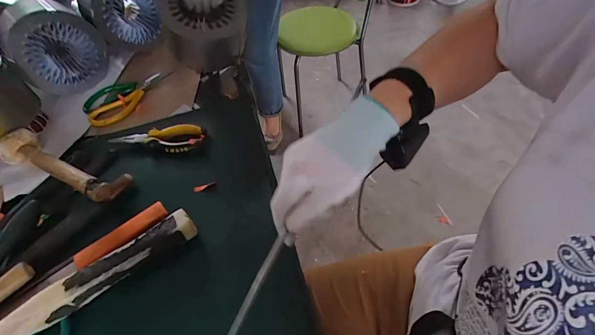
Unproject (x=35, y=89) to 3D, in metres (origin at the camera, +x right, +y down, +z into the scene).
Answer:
(-0.486, -0.145, 0.569)

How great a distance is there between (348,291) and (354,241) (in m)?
0.635

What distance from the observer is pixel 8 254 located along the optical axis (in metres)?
0.388

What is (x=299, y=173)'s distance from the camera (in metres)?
0.291

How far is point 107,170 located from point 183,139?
0.429 ft

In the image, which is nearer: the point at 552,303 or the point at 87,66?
the point at 552,303

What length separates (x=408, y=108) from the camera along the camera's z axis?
310 mm

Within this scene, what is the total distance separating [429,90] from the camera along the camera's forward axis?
31.4 cm

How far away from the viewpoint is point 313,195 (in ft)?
0.956

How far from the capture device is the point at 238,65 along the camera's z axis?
620 mm

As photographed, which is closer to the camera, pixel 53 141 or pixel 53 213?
pixel 53 213

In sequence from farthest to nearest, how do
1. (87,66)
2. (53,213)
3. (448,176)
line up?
(448,176), (87,66), (53,213)

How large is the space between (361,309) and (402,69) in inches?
15.17

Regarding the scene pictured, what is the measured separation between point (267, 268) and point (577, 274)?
22.2cm

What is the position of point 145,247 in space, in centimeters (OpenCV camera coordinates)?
(-17.7, 9.3, 35.7)

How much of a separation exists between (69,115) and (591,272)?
71.4cm

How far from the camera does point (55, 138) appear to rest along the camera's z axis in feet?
1.740

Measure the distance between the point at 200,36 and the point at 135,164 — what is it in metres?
0.253

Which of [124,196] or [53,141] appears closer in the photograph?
[124,196]

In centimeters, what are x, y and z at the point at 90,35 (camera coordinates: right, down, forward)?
(-39.5, -25.1, 58.5)

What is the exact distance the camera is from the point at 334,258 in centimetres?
115.0

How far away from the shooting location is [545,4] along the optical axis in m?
0.266

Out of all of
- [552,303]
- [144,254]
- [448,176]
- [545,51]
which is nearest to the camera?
[552,303]
